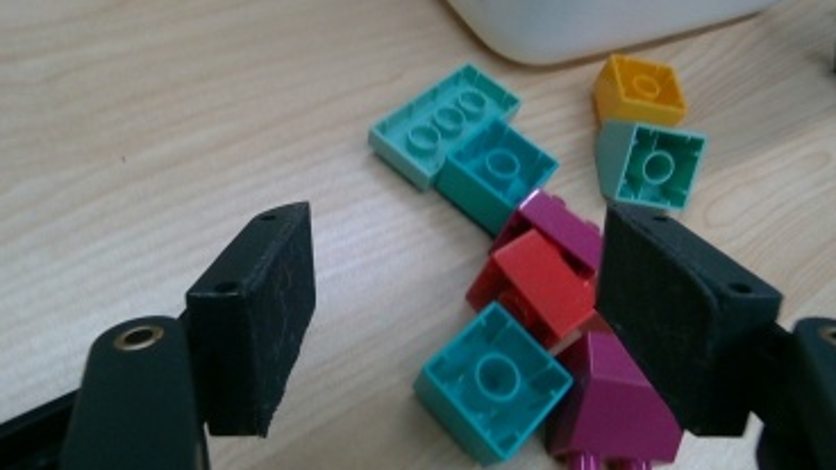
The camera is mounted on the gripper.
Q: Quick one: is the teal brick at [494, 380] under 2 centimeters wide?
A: No.
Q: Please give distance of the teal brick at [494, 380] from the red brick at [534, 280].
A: 3.2 centimeters.
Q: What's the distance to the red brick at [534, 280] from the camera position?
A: 14.8 centimeters.
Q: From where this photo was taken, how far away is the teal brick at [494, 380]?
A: 14.5 centimeters.
